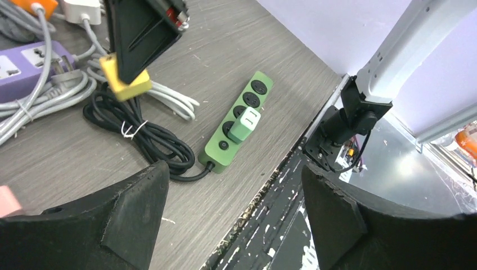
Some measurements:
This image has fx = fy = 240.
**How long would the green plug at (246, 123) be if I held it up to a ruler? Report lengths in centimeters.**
about 5.8 centimeters

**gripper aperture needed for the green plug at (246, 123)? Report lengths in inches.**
about 1.1 inches

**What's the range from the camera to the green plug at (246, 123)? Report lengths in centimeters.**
about 35.0 centimeters

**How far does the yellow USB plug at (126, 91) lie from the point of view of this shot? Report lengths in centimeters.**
about 25.4 centimeters

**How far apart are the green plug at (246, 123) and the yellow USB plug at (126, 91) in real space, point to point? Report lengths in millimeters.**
about 163 millimeters

